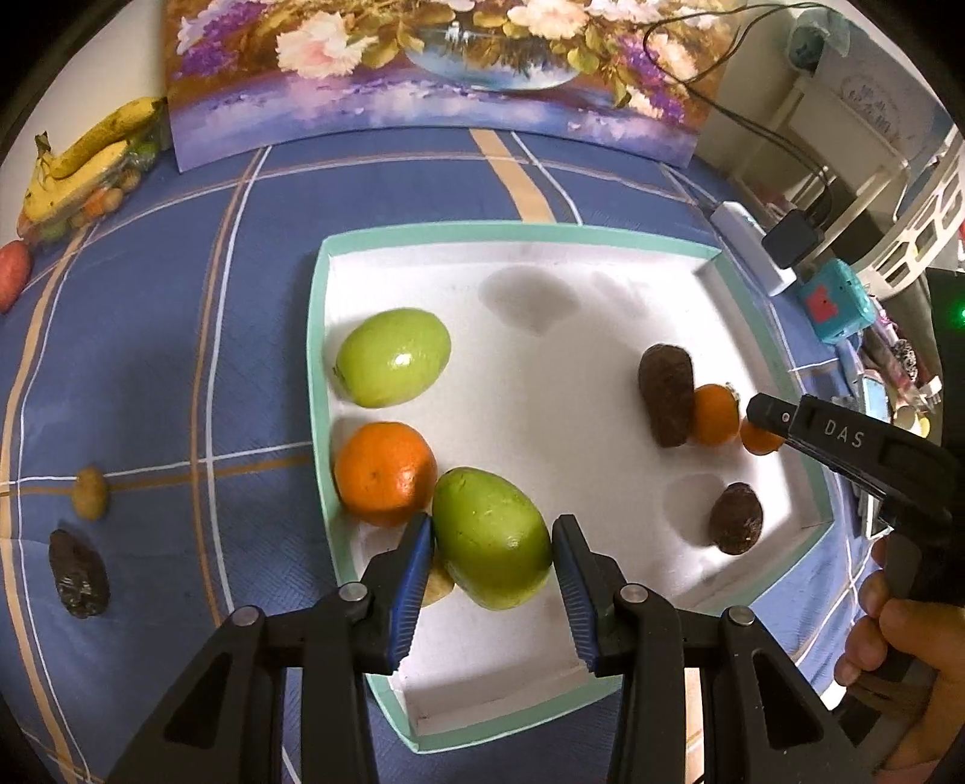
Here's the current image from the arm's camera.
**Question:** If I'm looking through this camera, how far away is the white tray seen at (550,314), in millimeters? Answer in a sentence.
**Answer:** The white tray seen at (550,314) has a depth from the camera of 201 millimeters.

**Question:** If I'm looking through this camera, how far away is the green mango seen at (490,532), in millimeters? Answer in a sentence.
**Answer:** The green mango seen at (490,532) has a depth from the camera of 104 millimeters.

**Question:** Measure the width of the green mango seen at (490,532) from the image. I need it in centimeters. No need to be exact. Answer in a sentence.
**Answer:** The green mango seen at (490,532) has a width of 3 centimeters.

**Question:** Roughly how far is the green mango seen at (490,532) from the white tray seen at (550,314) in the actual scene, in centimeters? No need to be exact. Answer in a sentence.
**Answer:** The Euclidean distance from the green mango seen at (490,532) to the white tray seen at (550,314) measures 14 centimeters.

